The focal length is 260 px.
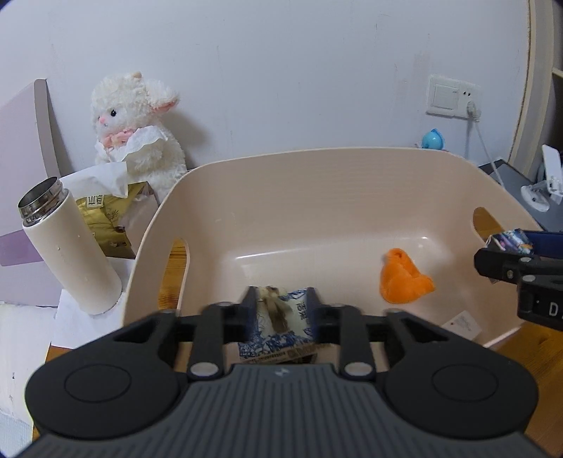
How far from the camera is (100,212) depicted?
0.977 ft

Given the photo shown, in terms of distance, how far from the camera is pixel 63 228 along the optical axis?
0.177 meters

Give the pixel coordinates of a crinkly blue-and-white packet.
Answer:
(282, 319)

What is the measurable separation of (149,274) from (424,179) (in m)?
0.278

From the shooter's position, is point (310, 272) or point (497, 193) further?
point (310, 272)

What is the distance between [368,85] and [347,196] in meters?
0.307

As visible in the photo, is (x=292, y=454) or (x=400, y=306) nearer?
(x=292, y=454)

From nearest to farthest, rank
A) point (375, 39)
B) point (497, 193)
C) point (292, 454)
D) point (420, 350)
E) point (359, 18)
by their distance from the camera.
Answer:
point (292, 454)
point (420, 350)
point (497, 193)
point (359, 18)
point (375, 39)

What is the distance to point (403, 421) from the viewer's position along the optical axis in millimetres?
39

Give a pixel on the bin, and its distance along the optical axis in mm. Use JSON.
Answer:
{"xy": [317, 183], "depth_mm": 257}

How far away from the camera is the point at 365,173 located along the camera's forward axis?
25.3 cm

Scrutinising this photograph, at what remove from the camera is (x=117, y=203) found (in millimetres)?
292

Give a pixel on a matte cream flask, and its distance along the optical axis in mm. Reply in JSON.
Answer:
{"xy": [67, 254], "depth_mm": 185}

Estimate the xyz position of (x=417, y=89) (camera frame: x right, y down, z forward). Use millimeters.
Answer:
(283, -291, 439)

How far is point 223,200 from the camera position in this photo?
0.253m

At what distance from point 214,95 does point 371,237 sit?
13.89 inches

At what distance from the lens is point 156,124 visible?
356 mm

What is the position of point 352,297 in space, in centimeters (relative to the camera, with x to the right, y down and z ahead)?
(7.0, 6.8, 24.9)

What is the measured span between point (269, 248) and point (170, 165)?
0.726 feet

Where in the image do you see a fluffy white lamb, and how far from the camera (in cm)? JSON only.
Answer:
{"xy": [141, 123], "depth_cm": 32.7}

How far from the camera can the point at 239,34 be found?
0.347 m
